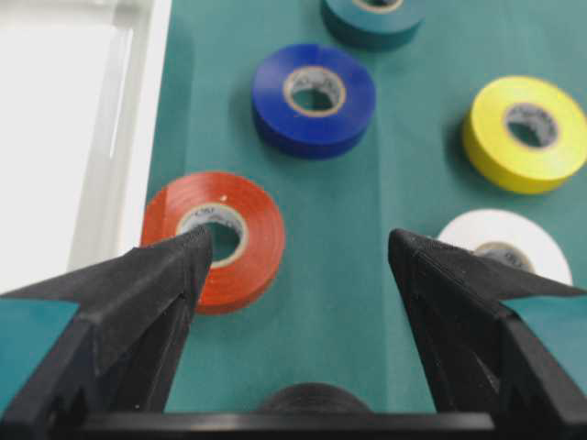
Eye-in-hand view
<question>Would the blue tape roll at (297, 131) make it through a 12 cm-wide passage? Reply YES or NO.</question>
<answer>YES</answer>
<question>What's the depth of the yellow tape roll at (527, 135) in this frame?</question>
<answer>37.1 cm from the camera.</answer>
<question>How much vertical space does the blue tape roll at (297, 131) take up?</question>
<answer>It's 1.9 cm tall.</answer>
